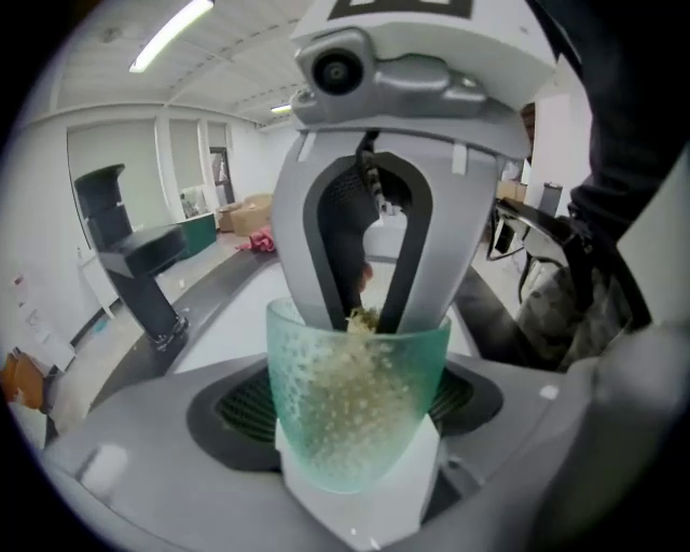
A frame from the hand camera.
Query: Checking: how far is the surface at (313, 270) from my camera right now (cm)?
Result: The surface at (313, 270) sits about 8.1 cm away.
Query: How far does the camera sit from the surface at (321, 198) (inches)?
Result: 3.1 in.
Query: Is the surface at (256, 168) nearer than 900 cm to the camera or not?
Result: yes
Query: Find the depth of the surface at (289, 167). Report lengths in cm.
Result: I'd estimate 7.8 cm.
